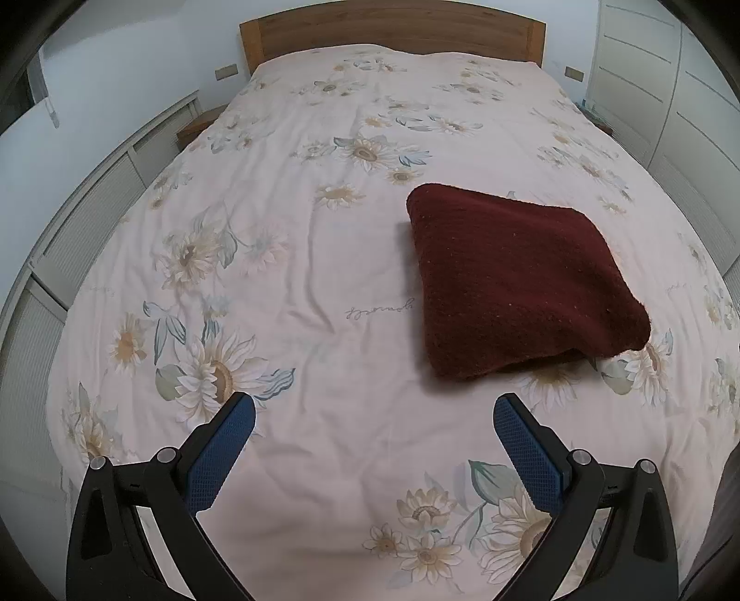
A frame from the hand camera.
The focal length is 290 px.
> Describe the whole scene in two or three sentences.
A bed with a pale, flower-patterned cover fills most of the view, with a wooden headboard at the far end. A dark red folded piece of fabric lies on the bed, right of center. Two gripper fingers with blue pads reach in from the bottom of the photo.
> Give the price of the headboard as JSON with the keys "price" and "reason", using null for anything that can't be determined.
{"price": null, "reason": "The photo doesn't show what the headboard cost."}
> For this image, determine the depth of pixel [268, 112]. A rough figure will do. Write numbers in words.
twenty-seven inches
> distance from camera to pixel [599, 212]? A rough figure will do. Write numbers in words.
sixteen inches
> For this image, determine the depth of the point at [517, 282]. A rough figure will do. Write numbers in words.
nine inches
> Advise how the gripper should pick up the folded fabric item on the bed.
Pinch one edge and lift gently.
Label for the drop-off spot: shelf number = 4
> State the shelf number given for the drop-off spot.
The drop-off spot is shelf number 4.
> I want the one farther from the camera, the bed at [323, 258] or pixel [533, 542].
the bed at [323, 258]
